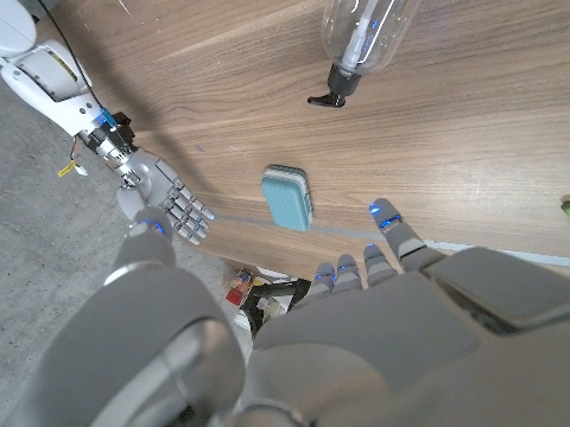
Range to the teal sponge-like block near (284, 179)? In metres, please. ~0.438 metres
